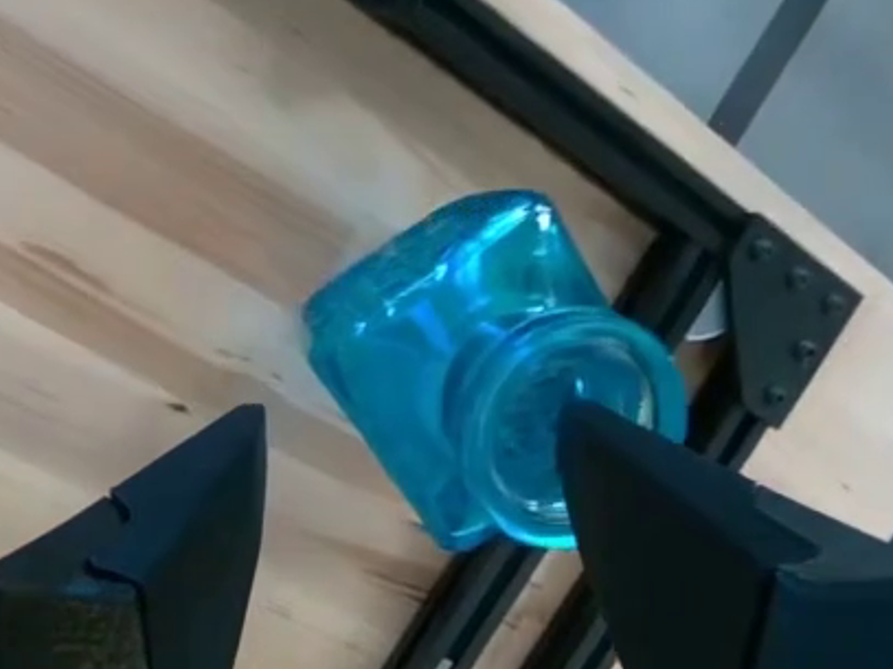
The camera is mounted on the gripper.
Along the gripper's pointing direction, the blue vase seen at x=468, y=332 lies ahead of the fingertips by 5.1 centimeters.
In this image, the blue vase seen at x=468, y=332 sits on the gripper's right.
